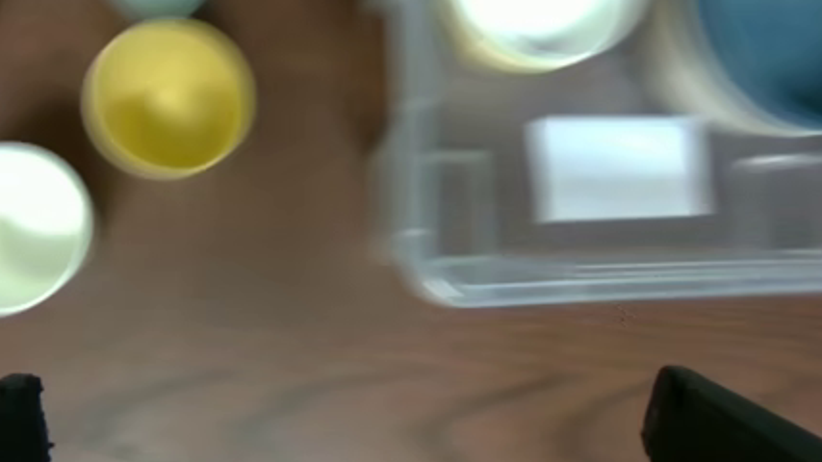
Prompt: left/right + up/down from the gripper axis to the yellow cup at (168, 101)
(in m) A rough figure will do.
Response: You'd move 0.10 meters to the left and 0.05 meters down.

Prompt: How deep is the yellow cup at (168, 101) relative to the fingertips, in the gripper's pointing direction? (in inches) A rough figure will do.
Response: Roughly 12 inches ahead of the tips.

